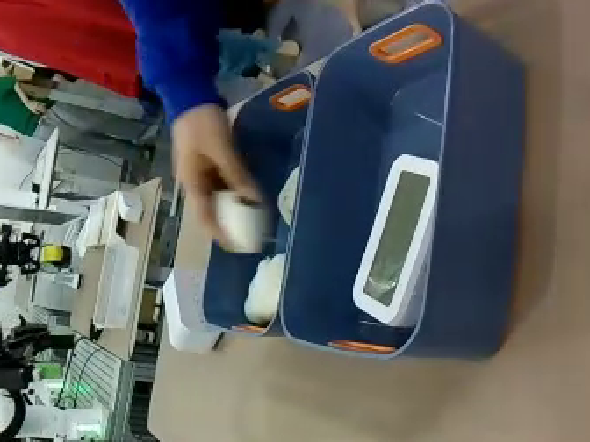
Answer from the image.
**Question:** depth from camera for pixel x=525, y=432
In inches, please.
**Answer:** Roughly 16.7 inches from the viewpoint.

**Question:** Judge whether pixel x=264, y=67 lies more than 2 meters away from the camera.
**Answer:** yes

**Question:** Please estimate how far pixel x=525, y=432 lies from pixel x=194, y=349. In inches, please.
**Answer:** ~23.1 inches

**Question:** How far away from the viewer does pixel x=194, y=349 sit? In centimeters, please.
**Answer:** 91.5 centimeters.

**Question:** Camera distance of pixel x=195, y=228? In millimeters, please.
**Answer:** I'd estimate 1030 millimeters.

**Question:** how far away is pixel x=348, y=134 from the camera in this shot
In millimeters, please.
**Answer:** 628 millimeters from the camera.

